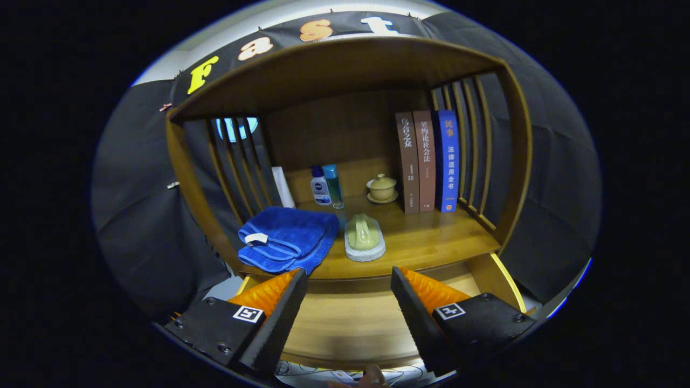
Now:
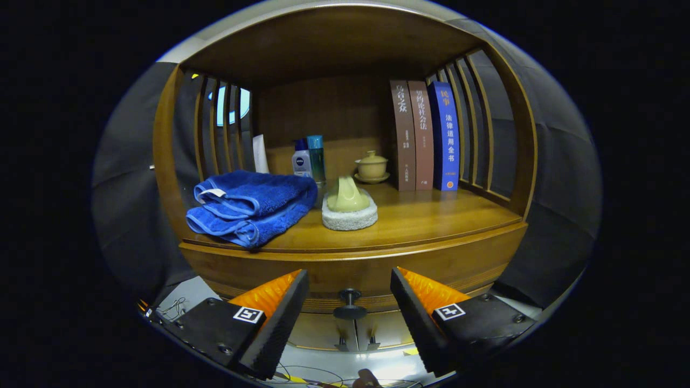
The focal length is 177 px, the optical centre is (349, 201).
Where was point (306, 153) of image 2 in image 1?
[323, 179]
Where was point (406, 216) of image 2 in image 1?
[407, 247]
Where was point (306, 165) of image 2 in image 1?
[325, 190]
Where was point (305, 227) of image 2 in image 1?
[334, 258]
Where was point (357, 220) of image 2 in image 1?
[370, 256]
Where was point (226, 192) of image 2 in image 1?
[268, 234]
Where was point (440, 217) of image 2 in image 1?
[436, 247]
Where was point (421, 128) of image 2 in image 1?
[425, 161]
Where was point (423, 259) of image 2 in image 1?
hidden
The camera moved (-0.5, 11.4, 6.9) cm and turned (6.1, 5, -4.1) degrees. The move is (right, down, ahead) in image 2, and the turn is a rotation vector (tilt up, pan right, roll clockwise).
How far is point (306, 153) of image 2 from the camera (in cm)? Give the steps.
Same point in image 1: (323, 179)
Lens distortion: too large to triangulate
Estimated depth ≈ 42.1 cm
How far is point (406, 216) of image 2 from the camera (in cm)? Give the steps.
Same point in image 1: (407, 247)
Lens distortion: too large to triangulate
Estimated depth ≈ 23.5 cm
